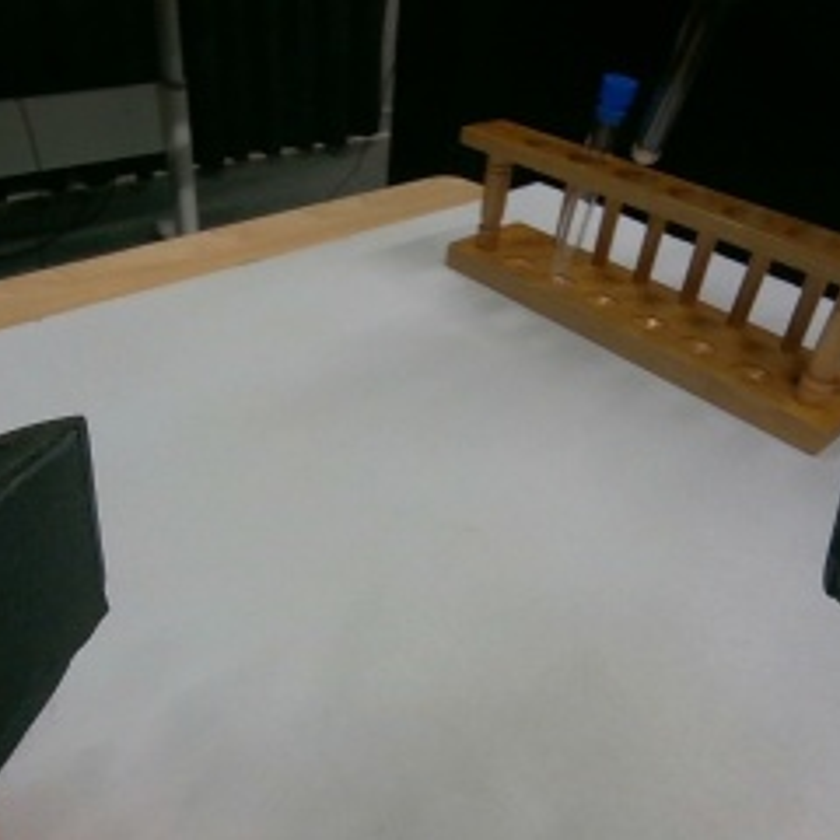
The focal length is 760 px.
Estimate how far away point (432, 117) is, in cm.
141.9
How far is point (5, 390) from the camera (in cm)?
34.4
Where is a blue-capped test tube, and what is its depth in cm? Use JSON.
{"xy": [617, 92], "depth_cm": 37.2}
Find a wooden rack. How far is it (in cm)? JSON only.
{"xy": [785, 383], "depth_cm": 36.7}
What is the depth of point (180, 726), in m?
0.220
